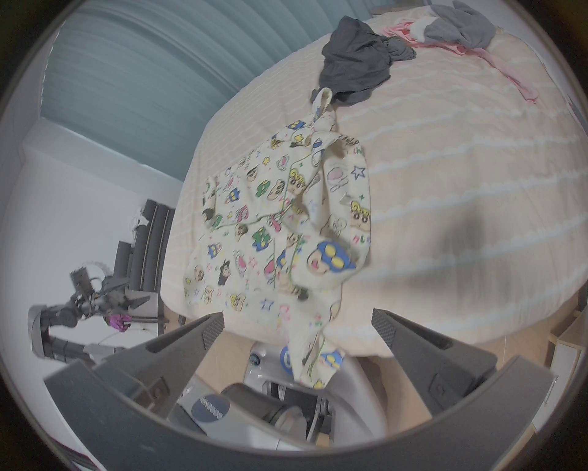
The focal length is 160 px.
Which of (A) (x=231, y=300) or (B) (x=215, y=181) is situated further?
(B) (x=215, y=181)

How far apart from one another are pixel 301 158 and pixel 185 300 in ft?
1.888

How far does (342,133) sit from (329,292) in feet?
0.961

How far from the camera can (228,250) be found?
0.375 m

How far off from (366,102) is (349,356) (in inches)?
18.82

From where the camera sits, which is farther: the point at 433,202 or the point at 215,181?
the point at 215,181

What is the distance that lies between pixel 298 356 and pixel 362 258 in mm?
170

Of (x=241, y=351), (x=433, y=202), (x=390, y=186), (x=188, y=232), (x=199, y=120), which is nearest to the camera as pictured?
(x=433, y=202)

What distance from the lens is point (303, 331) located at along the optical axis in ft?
0.697

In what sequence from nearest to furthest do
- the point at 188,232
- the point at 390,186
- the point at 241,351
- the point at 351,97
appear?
the point at 390,186 < the point at 351,97 < the point at 188,232 < the point at 241,351

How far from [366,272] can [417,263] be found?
67mm

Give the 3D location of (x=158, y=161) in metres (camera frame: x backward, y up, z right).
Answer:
(-1.665, 1.038, -1.894)

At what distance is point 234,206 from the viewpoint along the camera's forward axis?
1.341ft

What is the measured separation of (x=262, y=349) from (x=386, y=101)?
74.2 centimetres

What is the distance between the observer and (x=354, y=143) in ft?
0.770

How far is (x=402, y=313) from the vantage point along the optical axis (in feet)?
0.527

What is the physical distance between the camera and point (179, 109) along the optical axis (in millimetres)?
1135

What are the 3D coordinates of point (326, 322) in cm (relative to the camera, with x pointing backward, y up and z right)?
(-20.7, -12.3, 4.6)

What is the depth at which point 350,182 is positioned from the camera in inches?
9.33

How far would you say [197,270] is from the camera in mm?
444

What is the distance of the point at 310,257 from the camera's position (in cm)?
19.0

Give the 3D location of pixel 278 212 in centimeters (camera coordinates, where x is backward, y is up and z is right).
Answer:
(-30.2, 4.4, -3.0)

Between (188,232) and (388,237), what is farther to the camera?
(188,232)
